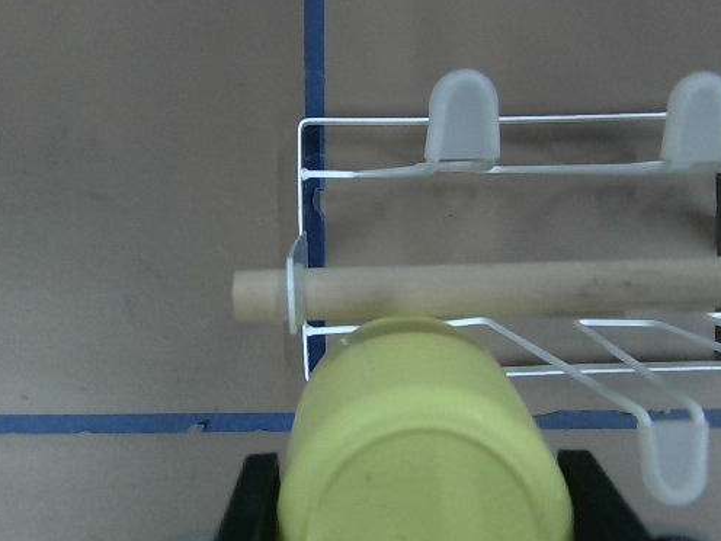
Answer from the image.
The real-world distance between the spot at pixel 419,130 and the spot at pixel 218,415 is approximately 177 millimeters.
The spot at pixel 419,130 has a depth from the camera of 337 millimeters.
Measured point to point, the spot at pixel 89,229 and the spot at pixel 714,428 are 339 millimeters apart.
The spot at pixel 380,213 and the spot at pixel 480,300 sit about 173 millimeters from each other.
